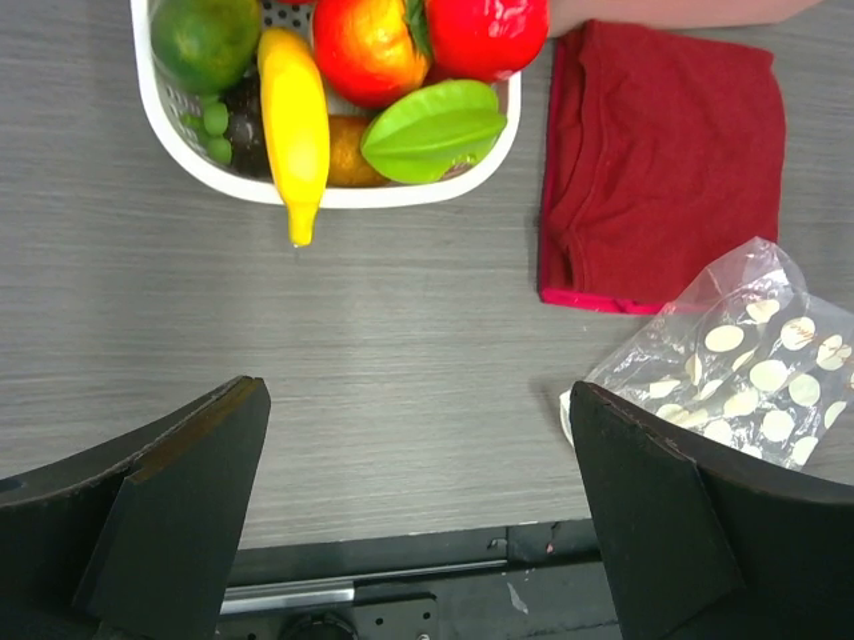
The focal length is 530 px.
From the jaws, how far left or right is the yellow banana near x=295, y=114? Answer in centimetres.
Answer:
6.9 centimetres to the left or so.
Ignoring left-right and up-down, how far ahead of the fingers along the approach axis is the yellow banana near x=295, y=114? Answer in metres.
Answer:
About 0.196 metres along the axis.
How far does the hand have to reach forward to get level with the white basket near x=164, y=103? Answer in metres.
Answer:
Around 0.219 metres to go.
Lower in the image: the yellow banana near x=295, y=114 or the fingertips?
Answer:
The fingertips are lower in the image.
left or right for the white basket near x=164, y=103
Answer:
Looks like left.
